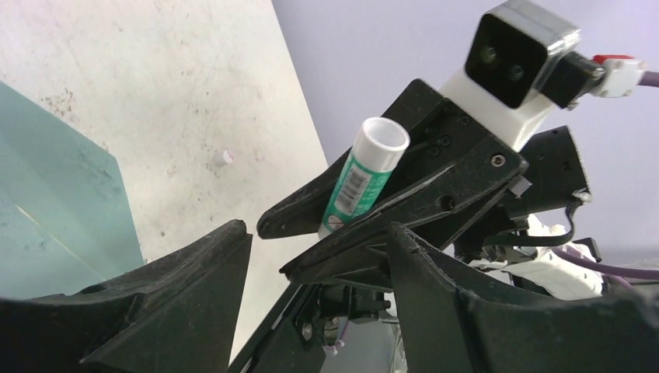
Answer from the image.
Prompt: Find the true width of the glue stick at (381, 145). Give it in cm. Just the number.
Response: 2

